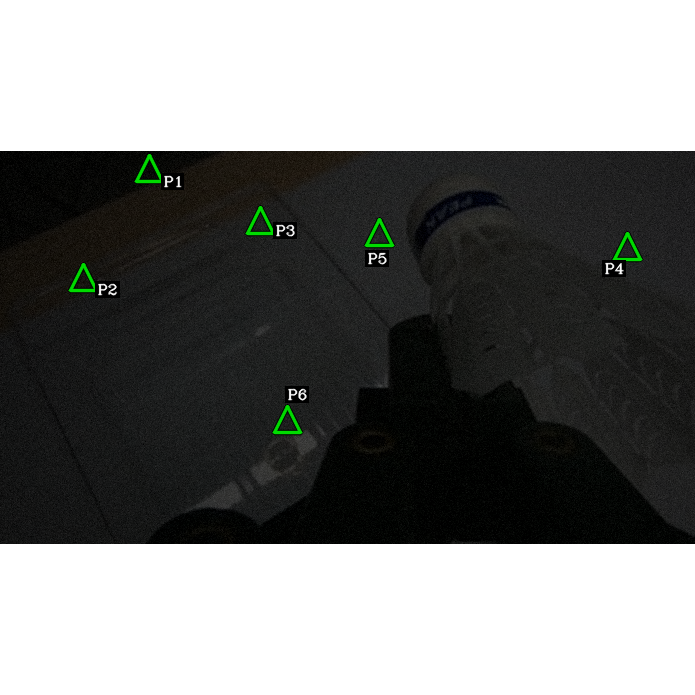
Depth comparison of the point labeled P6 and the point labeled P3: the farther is the point labeled P3.
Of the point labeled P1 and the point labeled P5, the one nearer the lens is the point labeled P5.
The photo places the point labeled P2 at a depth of 38 cm.
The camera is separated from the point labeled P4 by 37 cm.
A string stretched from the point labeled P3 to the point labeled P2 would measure 13 cm.
